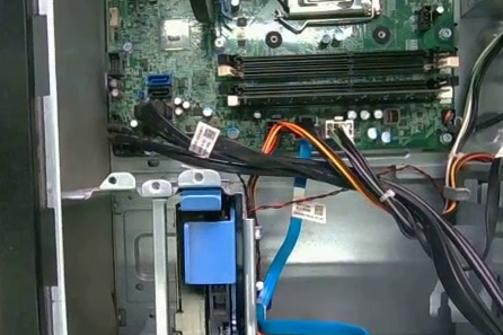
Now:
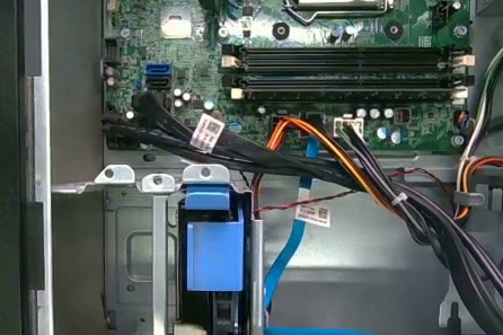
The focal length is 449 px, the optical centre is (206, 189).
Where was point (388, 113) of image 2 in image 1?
[378, 114]
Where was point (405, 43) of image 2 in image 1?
[392, 47]
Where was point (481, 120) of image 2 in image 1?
[467, 117]
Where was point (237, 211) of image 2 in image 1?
[230, 211]
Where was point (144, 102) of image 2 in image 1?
[146, 112]
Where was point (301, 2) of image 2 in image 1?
[292, 12]
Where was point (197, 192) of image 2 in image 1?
[192, 195]
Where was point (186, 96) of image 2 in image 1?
[186, 104]
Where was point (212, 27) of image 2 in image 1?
[209, 38]
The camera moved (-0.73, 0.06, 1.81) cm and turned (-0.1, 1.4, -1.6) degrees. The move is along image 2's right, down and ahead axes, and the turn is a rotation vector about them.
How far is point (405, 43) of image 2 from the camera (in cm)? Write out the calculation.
Same point in image 1: (392, 47)
Lens distortion: small
Without the rotation = (392, 47) rotated by (0.1, -1.4, 1.6) degrees = (383, 53)
Shift in x = 383 - 405 = -22 px
Pixels from centre = 383 - 206 = 177 px
Depth = (focal length * move right - pixels from centre * move ahead) / shift = (449 * (-0.73) - 177 * 1.81) / (-22) = (-327.77 - 320.37) / (-22) = -648.14 / (-22) = 29.5 cm
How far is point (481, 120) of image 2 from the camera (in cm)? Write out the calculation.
Same point in image 1: (467, 117)
Lens distortion: small
Without the rotation = (467, 117) rotated by (0.1, -1.4, 1.6) degrees = (454, 124)
Shift in x = 454 - 481 = -27 px
Pixels from centre = 454 - 206 = 248 px
Depth = (focal length * move right - pixels from centre * move ahead) / shift = (449 * (-0.73) - 248 * 1.81) / (-27) = (-327.77 - 448.88) / (-27) = -776.65 / (-27) = 28.8 cm
